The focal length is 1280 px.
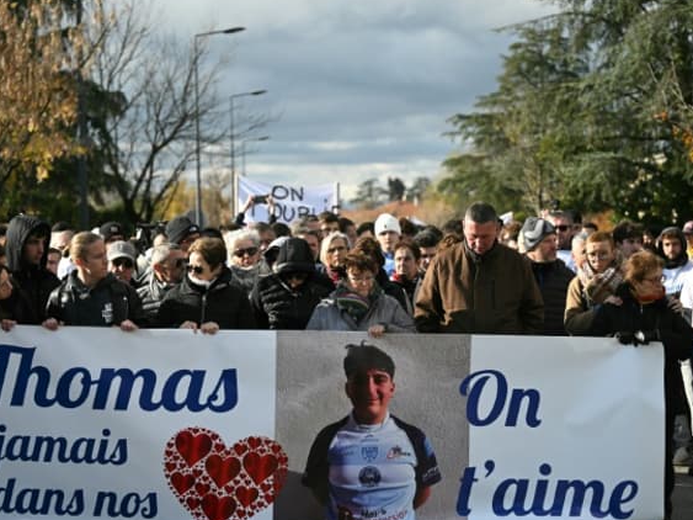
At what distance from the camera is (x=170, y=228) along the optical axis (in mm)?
11345

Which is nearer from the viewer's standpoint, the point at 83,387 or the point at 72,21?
the point at 83,387

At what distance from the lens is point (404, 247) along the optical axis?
1044 cm

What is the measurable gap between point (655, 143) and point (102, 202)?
18044 mm

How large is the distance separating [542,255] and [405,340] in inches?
107

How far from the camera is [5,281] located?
7.65m

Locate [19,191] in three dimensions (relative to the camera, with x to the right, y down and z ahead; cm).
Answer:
(-790, -165, 3065)

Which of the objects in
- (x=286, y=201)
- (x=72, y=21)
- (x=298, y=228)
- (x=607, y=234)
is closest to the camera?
(x=607, y=234)

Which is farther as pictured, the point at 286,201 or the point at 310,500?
the point at 286,201

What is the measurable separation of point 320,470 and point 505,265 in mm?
1815

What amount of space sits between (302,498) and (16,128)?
18974 mm

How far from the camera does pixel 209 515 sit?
7382 millimetres

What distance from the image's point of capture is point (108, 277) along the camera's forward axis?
789 cm

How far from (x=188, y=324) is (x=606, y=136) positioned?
35824 mm

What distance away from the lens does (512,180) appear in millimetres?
57685

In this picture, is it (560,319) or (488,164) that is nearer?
(560,319)

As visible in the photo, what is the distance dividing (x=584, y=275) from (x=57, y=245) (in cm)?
562

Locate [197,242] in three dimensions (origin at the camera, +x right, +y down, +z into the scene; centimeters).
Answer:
(-95, -11, 809)

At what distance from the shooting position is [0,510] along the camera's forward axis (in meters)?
7.43

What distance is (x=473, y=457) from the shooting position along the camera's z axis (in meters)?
7.51

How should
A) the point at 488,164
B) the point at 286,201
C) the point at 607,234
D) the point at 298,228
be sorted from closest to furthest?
the point at 607,234 → the point at 298,228 → the point at 286,201 → the point at 488,164

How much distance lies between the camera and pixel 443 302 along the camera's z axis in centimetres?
821

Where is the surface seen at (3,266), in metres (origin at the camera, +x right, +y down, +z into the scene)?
(-2.07, 0.04, 7.64)
